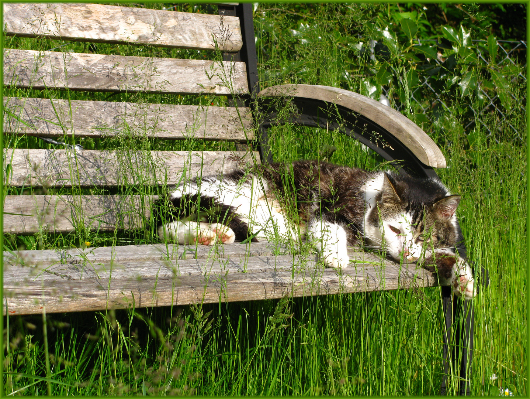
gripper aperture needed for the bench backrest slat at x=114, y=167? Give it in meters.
0.063
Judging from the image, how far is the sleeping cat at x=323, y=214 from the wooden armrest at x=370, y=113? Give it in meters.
0.194
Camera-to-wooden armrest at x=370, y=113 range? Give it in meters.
0.945
